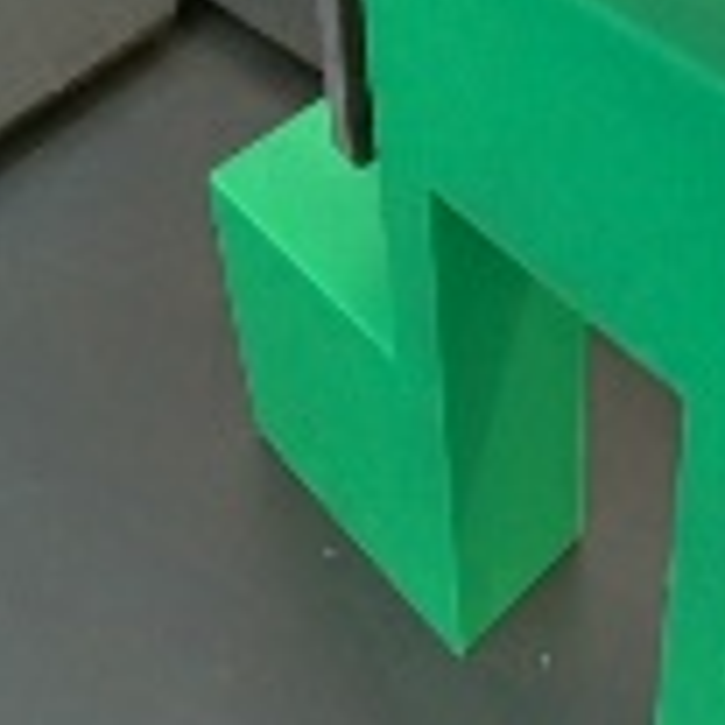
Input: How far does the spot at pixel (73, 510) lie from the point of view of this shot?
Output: About 21.7 cm from the camera.
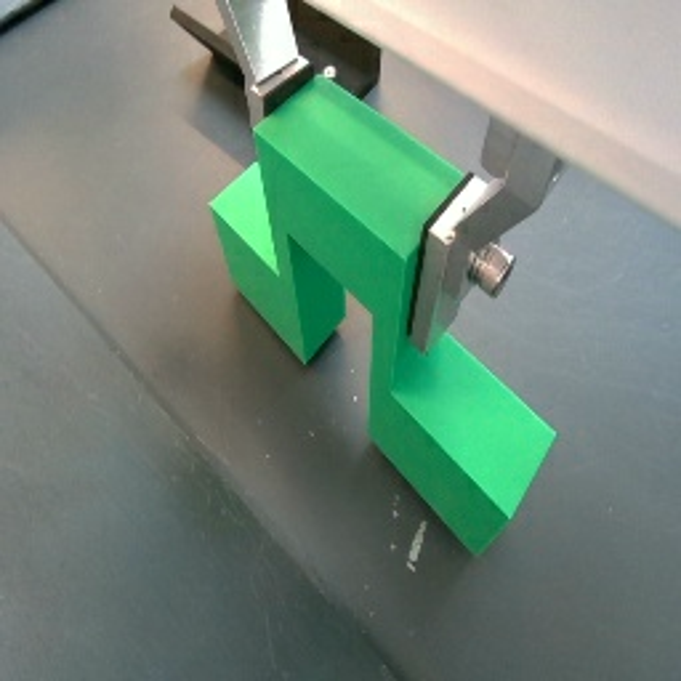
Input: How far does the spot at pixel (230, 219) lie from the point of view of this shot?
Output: About 19.5 cm from the camera.
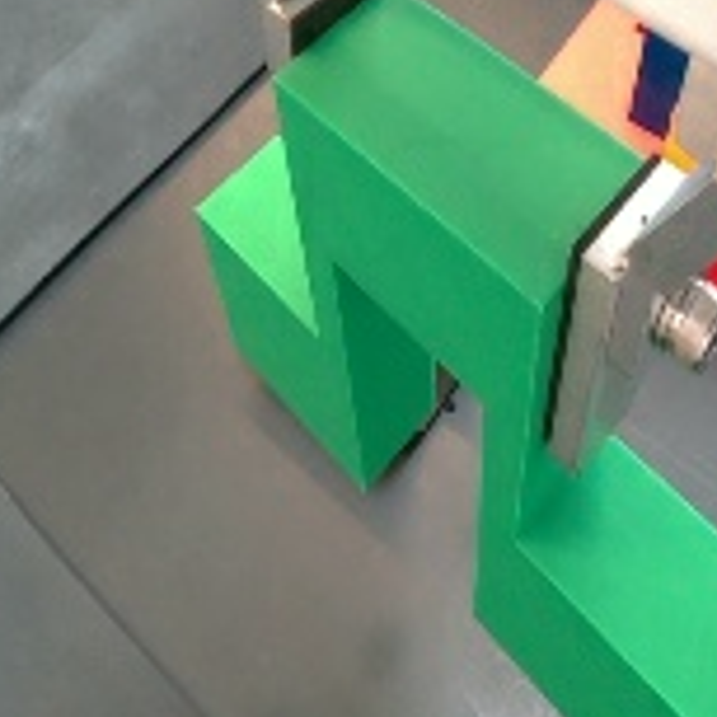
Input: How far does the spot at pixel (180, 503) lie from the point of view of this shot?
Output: About 44.7 cm from the camera.
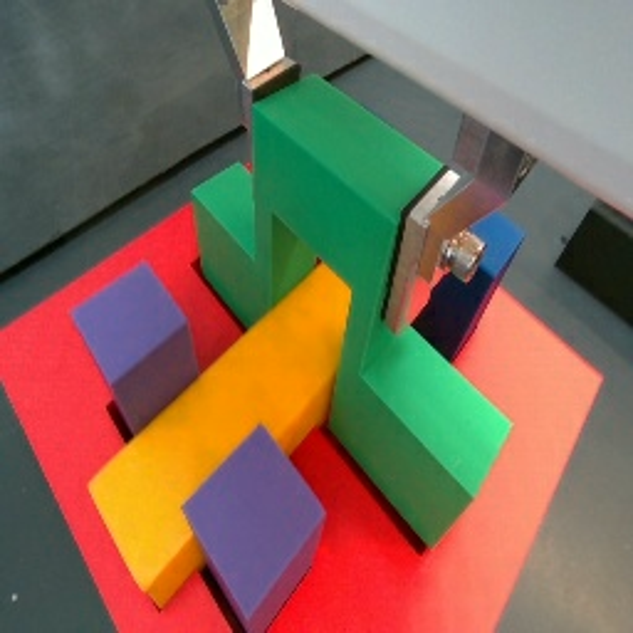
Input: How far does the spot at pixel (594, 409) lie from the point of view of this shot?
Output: About 26.3 cm from the camera.
